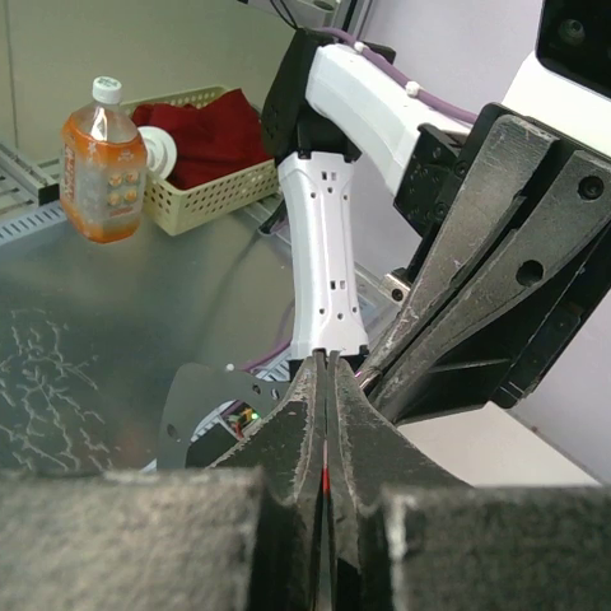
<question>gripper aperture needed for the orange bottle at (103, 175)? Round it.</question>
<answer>0.09 m.</answer>
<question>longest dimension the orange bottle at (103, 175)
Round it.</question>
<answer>0.20 m.</answer>
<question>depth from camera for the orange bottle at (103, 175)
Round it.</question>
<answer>0.63 m.</answer>
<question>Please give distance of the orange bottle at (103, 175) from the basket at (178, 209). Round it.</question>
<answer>0.11 m.</answer>
